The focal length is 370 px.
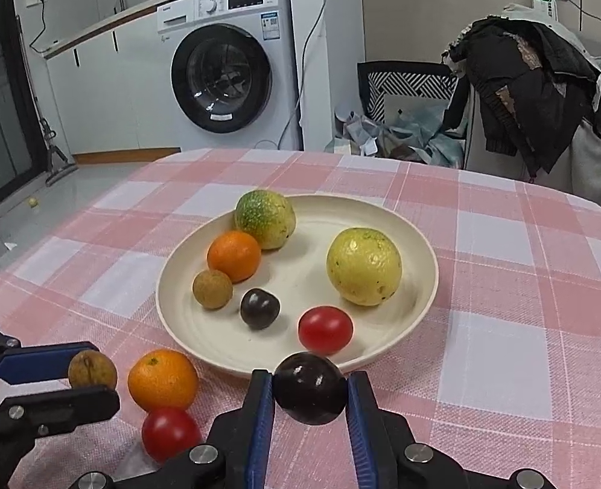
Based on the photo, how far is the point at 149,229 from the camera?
0.348 meters

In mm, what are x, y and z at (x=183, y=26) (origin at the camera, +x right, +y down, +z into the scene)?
(-410, -787, 1110)

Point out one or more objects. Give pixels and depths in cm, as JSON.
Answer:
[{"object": "longan", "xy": [213, 288], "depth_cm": 22.8}, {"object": "yellow fruit", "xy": [364, 266], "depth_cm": 20.6}, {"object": "green fruit", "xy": [265, 218], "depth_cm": 26.6}, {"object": "dark plum", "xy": [311, 389], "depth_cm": 9.5}, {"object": "tomato", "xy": [324, 329], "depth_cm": 18.3}]

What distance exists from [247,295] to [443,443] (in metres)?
0.138

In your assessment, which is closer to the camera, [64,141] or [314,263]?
[314,263]

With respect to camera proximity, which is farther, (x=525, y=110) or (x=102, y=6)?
(x=102, y=6)

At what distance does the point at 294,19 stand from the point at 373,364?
3.857 ft

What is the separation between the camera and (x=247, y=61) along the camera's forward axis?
1170 mm

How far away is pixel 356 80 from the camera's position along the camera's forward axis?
1.370 metres

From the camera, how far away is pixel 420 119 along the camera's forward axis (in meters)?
1.431

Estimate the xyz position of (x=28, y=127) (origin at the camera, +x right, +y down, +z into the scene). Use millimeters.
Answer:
(-1518, -719, 1600)

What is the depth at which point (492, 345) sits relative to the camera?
0.198 meters

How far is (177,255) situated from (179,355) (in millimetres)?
101

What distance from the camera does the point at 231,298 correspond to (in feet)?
0.813

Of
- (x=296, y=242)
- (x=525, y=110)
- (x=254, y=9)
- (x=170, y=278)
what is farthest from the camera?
(x=254, y=9)

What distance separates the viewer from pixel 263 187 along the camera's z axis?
1.318ft

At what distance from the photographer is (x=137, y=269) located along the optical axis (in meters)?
0.293

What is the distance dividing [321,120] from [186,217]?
0.976m
